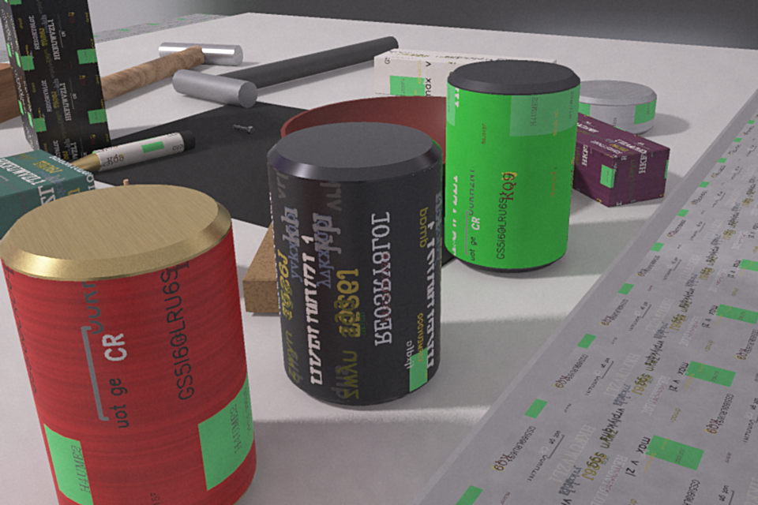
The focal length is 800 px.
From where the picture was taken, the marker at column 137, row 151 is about 66 cm away.
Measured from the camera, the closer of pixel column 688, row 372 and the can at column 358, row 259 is the can at column 358, row 259.
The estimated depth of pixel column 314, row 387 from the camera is 35 cm.
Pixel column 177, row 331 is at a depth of 25 cm.
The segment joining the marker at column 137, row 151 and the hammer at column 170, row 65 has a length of 35 cm.
